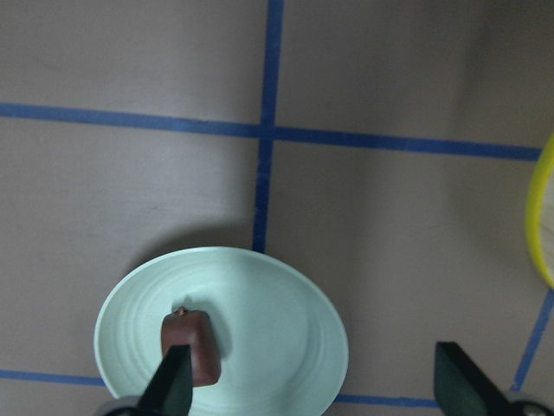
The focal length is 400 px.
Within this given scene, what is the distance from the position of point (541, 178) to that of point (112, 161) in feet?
1.018

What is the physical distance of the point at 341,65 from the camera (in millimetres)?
264

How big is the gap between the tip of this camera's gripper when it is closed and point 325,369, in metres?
0.194

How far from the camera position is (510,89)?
0.877 feet

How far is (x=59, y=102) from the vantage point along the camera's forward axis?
0.274 meters

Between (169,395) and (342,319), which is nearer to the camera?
(169,395)

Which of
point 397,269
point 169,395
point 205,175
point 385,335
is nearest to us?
point 169,395

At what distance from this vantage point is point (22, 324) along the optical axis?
342 mm

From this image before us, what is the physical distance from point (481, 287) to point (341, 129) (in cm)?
17.5

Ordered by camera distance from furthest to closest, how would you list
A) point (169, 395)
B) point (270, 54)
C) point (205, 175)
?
point (205, 175), point (270, 54), point (169, 395)

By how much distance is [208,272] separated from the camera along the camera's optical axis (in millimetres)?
317

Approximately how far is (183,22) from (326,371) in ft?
0.937

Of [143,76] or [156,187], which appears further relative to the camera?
[156,187]

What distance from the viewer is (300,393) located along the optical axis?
349mm

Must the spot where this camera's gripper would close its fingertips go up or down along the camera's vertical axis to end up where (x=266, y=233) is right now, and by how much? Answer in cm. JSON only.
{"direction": "up", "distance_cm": 3.8}

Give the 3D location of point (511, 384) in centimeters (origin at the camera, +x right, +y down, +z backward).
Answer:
(20.8, 16.0, -35.9)

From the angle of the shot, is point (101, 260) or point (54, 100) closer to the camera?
point (54, 100)

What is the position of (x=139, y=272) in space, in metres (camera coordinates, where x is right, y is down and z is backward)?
(-0.104, 0.048, -0.294)

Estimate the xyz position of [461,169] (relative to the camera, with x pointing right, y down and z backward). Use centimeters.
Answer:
(13.0, -2.7, -28.8)

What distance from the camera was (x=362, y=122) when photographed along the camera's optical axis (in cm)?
27.7

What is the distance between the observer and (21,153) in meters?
0.287

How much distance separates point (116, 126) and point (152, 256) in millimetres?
104

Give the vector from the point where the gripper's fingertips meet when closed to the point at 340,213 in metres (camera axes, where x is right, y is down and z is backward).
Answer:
(0.033, -0.054, -0.141)

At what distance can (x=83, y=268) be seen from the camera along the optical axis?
1.053 feet

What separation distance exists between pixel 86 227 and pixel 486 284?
1.047ft

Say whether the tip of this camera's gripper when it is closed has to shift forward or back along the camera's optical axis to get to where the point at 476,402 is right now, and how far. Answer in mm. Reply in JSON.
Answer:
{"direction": "back", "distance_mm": 46}

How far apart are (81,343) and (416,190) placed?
30.8cm
